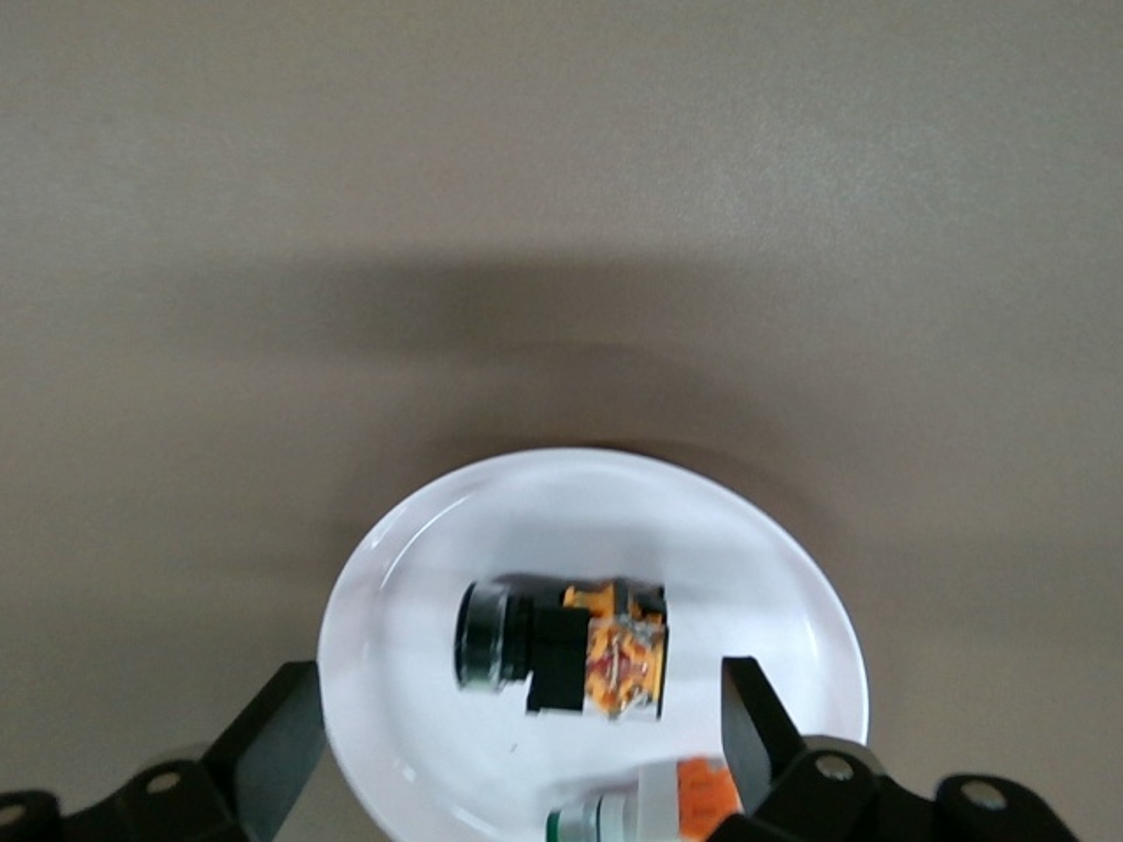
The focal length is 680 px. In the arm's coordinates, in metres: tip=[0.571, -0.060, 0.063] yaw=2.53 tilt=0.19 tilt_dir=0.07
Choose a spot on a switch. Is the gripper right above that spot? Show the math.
Switch: at (564, 648)
Where the gripper would land: (562, 547)
Error right in the image ≈ 0.003 m
Error up in the image ≈ -0.025 m
Image right, in the arm's axes = (cos(yaw), sin(yaw)) = (cos(2.53), sin(2.53)) = (-0.819, 0.574)
Image up, in the arm's axes = (-sin(yaw), cos(yaw)) = (-0.574, -0.819)
Move = error right × image right + error up × image up = 0.003 × (-0.819, 0.574) + (-0.025) × (-0.574, -0.819) = (0.012, 0.022) m
Goal = tip + move = (0.571, -0.060) + (0.012, 0.022) = (0.583, -0.038) m
Length of the move = √(0.012² + 0.022²) = 0.025 m
Lined up (within 0.02 m)? 0.025 ≥ 0.02, so no
